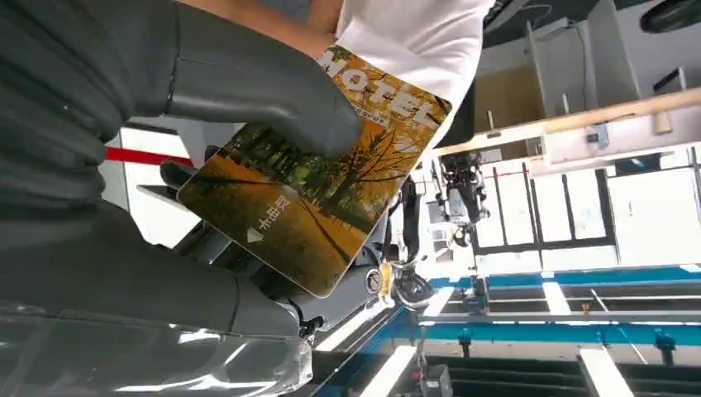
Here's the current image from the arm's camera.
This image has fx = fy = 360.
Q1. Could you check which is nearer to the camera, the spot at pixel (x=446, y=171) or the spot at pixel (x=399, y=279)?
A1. the spot at pixel (x=399, y=279)

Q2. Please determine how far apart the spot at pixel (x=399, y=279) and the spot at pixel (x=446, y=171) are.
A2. 2.48 m

